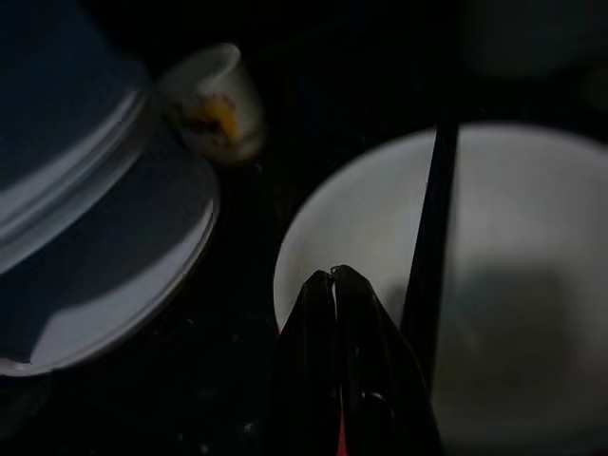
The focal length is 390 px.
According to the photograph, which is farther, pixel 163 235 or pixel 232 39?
pixel 232 39

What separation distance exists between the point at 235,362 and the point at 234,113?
201 mm

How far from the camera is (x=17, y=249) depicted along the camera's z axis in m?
0.199

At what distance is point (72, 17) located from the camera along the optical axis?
27.7cm

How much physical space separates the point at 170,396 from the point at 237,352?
47mm

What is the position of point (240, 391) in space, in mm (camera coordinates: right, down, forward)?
(-38, 92, 208)

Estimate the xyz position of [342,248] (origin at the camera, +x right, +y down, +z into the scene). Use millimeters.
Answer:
(17, 13, 204)

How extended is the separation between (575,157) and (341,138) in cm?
18.9

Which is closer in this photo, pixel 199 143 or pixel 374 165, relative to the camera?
pixel 374 165

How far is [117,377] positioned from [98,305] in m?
0.057

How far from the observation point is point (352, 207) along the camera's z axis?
8.53 inches

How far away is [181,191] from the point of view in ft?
1.055

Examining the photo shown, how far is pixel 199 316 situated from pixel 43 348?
0.381 feet

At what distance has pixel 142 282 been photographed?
273 millimetres

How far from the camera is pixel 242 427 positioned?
0.640 feet

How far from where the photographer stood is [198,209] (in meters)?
0.302

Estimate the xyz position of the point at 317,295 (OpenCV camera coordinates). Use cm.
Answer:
(0.2, 1.6, 8.8)

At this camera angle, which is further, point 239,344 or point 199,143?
point 199,143

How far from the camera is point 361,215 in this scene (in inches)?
8.56

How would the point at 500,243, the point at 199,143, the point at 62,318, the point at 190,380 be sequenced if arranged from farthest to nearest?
the point at 199,143, the point at 62,318, the point at 190,380, the point at 500,243

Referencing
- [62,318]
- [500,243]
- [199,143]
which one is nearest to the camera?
[500,243]

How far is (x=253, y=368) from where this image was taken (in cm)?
21.6
